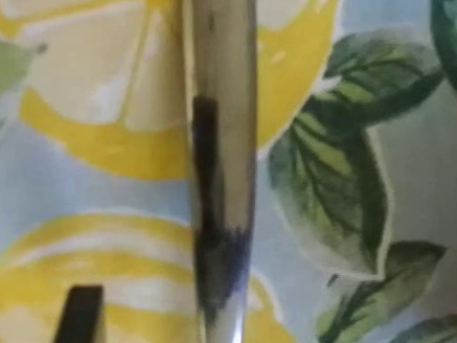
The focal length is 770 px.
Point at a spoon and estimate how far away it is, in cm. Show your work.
Position in the image: (220, 135)
Opposite edges: (190, 153), (256, 154)
Size in the image = sqrt((256 - 190)^2 + (154 - 153)^2) = 66 px
True size: about 1.5 cm
Distance from the camera = focal length * true size / size in the image = 770 * 1.5 / 66 = 17.5 cm
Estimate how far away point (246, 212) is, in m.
0.174
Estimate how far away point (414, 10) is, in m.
0.175
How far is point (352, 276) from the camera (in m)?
0.190
